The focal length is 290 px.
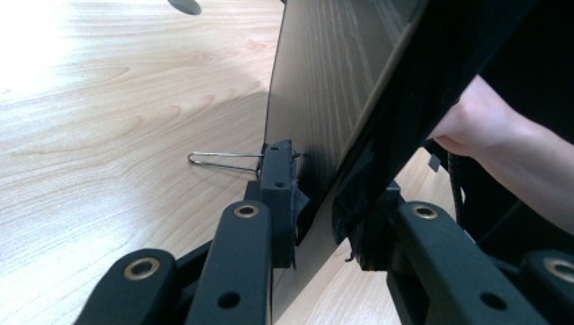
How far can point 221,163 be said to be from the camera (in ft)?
0.966

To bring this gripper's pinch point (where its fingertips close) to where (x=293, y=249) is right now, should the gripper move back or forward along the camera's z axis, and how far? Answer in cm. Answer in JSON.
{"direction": "back", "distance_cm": 2.3}

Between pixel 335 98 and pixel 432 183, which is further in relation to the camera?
pixel 432 183

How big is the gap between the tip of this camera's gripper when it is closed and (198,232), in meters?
0.165

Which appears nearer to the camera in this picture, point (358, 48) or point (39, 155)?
point (358, 48)

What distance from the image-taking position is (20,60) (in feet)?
0.819

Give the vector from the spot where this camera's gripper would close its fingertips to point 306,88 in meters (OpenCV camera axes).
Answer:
(0.000, -0.038, 0.031)

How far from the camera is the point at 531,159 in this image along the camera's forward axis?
0.886 feet

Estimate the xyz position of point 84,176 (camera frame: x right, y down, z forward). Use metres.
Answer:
(-0.154, 0.011, 0.223)

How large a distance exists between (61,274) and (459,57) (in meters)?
0.235

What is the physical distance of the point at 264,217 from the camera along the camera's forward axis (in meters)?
0.076

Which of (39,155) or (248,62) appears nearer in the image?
(39,155)

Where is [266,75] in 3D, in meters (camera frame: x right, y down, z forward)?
(-0.030, -0.125, 0.421)

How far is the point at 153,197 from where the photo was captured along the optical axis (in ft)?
0.790

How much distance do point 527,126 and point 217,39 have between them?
14.69 inches

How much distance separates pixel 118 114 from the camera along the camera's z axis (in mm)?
267

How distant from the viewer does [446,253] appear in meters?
0.062

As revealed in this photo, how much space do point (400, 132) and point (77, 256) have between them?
220 millimetres

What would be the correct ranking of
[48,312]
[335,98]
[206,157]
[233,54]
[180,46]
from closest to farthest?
[335,98] → [48,312] → [206,157] → [180,46] → [233,54]

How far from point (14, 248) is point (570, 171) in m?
0.448

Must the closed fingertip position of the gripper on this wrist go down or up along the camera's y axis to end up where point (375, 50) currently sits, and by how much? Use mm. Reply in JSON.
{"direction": "up", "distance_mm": 24}

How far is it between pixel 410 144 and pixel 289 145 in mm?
69

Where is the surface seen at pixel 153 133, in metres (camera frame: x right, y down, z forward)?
(-0.125, -0.027, 0.274)

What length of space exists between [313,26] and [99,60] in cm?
24.5

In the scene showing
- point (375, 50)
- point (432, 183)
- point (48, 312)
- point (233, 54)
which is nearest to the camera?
point (375, 50)

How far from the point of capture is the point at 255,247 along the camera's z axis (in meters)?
0.065

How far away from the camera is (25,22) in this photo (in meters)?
0.272
